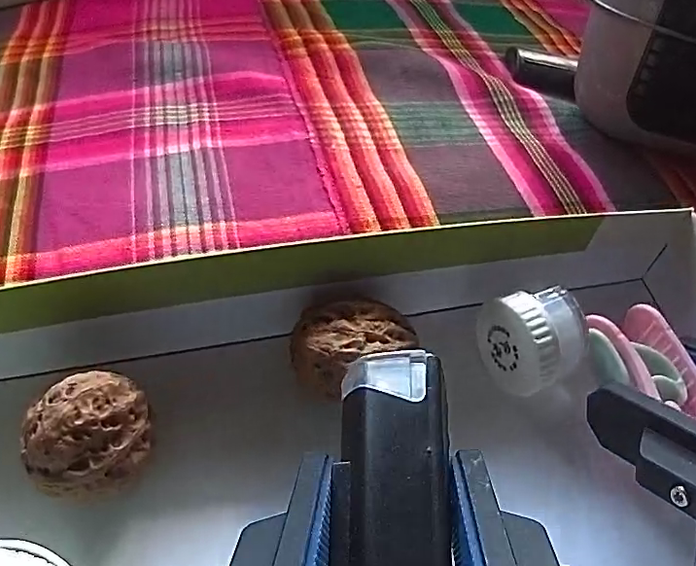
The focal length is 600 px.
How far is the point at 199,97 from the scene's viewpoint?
8.74 inches

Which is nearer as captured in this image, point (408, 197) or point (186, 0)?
point (408, 197)

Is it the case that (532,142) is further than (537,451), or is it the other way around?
(532,142)

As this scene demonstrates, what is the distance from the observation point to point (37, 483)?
109 mm

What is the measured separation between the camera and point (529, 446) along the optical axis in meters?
0.147

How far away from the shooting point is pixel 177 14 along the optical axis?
265 mm

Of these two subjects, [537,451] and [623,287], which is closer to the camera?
[537,451]

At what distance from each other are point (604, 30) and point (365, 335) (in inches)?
6.46

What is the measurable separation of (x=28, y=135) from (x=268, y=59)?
0.344 feet

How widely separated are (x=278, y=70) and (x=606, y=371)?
0.175 meters

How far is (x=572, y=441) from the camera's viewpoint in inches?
5.85

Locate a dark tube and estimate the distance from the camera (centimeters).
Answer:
(541,64), 26.0 centimeters

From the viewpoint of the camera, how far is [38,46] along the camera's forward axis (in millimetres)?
237

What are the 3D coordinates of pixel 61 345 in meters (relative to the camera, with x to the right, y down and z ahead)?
(-0.071, 0.015, 0.136)

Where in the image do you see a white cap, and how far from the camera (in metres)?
[527,341], 0.140 metres

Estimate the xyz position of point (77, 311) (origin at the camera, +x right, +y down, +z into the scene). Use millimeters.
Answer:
(-63, 6, 129)

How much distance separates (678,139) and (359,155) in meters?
0.140

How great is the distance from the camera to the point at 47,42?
241 mm

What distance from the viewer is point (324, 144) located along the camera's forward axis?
0.212 meters
